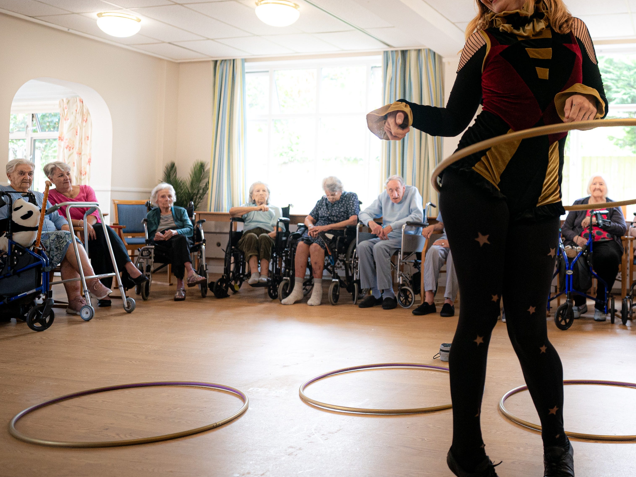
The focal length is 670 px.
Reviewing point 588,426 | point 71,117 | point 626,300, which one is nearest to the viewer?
point 588,426

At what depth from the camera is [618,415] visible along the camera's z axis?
2436mm

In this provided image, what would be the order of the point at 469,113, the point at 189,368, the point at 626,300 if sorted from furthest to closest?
the point at 626,300
the point at 189,368
the point at 469,113

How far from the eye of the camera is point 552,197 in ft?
5.42

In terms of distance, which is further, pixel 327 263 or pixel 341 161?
pixel 341 161

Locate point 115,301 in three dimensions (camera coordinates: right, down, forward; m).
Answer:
(-1.76, 0.55, 5.91)

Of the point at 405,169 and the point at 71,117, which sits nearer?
the point at 405,169

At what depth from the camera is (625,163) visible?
7.17m

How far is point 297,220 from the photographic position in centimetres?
804

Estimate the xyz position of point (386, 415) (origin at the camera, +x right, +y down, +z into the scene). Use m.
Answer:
(0.26, 0.66, 2.48)

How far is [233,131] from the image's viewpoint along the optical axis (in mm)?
8513

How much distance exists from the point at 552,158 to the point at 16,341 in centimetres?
349

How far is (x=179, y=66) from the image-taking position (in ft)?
29.2

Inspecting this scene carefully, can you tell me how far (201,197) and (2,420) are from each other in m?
6.33

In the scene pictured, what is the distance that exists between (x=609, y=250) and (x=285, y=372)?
3.02 metres

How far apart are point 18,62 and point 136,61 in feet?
5.61

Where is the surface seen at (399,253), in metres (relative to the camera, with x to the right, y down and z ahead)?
(0.74, 0.13, 6.05)

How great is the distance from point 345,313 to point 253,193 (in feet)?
6.00

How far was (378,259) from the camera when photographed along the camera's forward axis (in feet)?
19.1

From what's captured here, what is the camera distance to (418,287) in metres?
6.19

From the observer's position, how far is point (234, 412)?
8.19ft

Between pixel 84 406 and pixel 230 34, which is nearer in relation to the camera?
pixel 84 406

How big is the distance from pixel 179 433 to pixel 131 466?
26 centimetres
